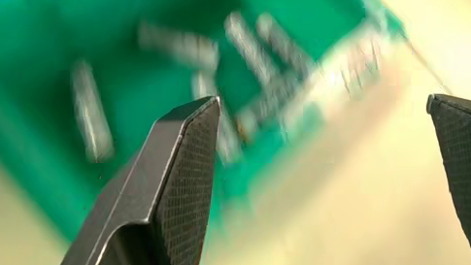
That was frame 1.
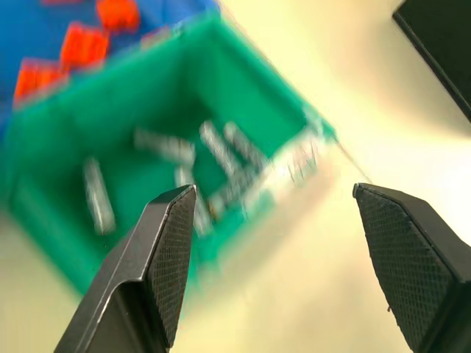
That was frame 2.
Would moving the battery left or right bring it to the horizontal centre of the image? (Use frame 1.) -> Right.
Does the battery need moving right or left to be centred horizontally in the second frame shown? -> Right.
